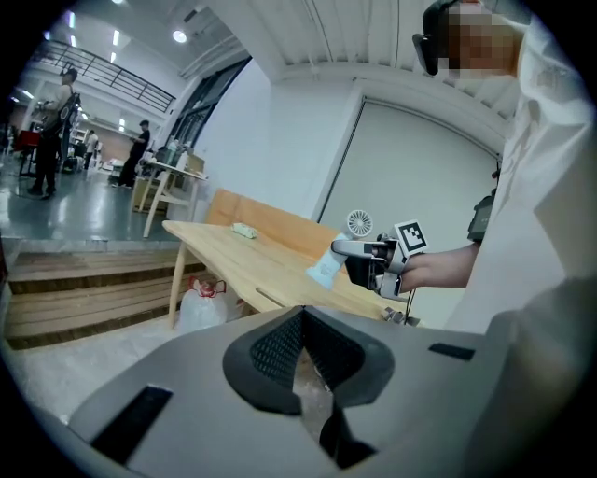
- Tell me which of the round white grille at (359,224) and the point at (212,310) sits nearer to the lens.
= round white grille at (359,224)
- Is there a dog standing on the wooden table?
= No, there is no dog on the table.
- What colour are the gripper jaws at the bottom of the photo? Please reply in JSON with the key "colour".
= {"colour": "black"}
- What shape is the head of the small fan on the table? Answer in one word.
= Round
